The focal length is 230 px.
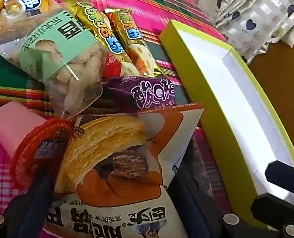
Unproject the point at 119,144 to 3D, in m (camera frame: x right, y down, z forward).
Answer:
(-0.012, 0.011, 0.096)

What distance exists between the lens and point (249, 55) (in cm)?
98.9

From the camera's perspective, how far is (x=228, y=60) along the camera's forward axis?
368 mm

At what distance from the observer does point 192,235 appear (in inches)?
3.23

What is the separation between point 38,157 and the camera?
96mm

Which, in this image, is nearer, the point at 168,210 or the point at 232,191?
the point at 168,210

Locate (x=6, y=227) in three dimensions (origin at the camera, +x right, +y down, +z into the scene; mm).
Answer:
(-48, 40, 63)

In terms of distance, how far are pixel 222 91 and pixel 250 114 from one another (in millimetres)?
64

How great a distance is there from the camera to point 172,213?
0.294 ft

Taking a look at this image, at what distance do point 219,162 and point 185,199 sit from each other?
13.4 cm

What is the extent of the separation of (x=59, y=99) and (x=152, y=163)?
2.99 inches

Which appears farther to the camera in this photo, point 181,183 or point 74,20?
point 74,20

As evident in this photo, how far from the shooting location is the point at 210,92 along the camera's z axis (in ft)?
0.74

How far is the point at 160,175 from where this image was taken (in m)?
0.10

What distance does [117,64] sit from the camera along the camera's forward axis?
0.16 metres

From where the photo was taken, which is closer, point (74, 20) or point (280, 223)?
point (280, 223)

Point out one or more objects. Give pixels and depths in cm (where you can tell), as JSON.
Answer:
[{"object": "purple packet", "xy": [151, 91], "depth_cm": 15.8}, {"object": "orange-and-white pastry packet", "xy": [124, 164], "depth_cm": 9.2}, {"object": "orange lid", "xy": [32, 156], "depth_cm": 9.4}, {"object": "green-labelled clear bag", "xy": [54, 47]}]

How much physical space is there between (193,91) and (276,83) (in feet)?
3.06
